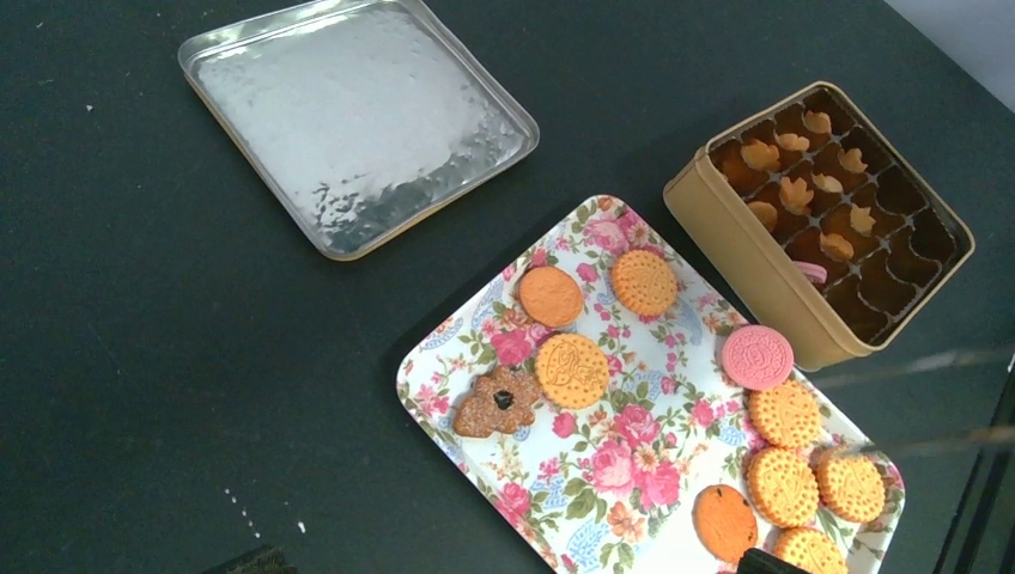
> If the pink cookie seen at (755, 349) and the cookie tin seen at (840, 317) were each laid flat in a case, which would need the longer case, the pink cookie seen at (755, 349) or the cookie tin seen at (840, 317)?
the cookie tin
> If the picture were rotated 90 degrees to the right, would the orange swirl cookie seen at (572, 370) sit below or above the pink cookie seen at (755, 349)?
above
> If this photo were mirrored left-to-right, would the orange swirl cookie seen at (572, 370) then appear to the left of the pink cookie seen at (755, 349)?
no
